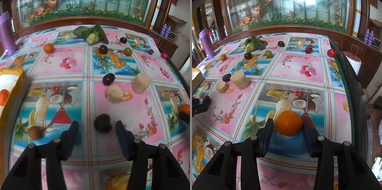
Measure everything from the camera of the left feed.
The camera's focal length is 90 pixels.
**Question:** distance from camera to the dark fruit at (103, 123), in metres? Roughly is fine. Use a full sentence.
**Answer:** Looking through the camera, the dark fruit at (103, 123) is about 0.11 metres away.

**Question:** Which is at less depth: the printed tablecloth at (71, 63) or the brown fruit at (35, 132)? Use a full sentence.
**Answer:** In the depth comparison of the printed tablecloth at (71, 63) and the brown fruit at (35, 132), the closer one is the brown fruit.

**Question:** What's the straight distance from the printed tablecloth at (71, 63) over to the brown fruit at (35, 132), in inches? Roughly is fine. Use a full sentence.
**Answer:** The segment joining the printed tablecloth at (71, 63) and the brown fruit at (35, 132) has a length of 6 inches.

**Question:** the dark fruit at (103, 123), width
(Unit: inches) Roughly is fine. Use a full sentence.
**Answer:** From the image, the width of the dark fruit at (103, 123) is estimated at 1 inch.

